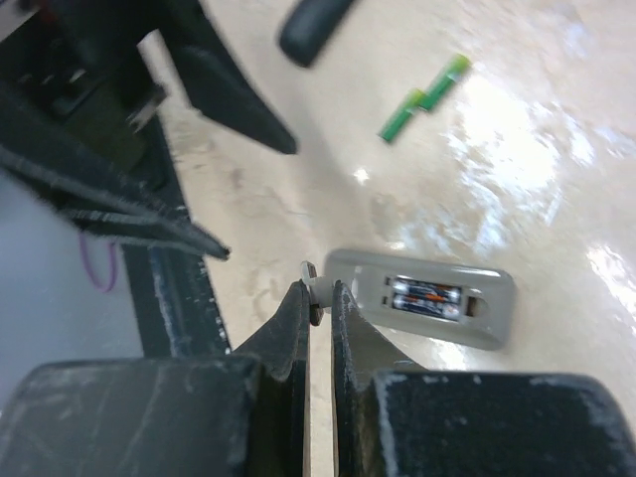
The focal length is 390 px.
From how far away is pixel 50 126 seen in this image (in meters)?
0.144

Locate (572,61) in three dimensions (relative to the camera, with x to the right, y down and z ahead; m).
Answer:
(0.154, -0.115, 0.241)

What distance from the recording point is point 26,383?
3.4cm

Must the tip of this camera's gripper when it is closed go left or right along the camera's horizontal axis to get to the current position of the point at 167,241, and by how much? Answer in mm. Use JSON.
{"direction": "left", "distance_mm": 77}

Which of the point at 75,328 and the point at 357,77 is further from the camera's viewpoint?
the point at 75,328

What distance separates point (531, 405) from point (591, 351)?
0.763 feet

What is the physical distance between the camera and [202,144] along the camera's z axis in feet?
1.359

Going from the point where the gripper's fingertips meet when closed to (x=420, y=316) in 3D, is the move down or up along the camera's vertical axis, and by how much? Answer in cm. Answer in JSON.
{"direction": "down", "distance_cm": 2.8}

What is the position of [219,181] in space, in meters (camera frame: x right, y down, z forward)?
(-0.107, -0.064, 0.393)

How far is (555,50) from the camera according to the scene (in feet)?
0.811

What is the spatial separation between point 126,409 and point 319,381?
0.287 m

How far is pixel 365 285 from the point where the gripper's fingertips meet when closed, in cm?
12.5

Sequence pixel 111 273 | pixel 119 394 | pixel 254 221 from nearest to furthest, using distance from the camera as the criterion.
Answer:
1. pixel 119 394
2. pixel 254 221
3. pixel 111 273

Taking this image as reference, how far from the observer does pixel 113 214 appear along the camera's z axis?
179 millimetres

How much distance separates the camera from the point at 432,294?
24.8 centimetres

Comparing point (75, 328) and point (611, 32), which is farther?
point (75, 328)

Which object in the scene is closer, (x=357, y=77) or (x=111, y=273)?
(x=357, y=77)

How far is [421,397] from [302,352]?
54 mm

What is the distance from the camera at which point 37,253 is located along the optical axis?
1.833ft

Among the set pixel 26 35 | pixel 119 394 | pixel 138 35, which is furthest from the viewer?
pixel 138 35

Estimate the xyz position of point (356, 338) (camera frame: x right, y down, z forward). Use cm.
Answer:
(0.7, 2.2, 9.1)

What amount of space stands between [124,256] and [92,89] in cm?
31.0

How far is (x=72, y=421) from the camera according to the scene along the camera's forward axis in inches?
1.23

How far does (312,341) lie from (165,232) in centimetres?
16.6

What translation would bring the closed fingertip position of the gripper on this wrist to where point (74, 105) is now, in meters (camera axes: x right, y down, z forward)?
(-0.110, -0.079, 0.022)

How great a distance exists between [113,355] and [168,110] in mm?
286

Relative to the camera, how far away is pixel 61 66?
166mm
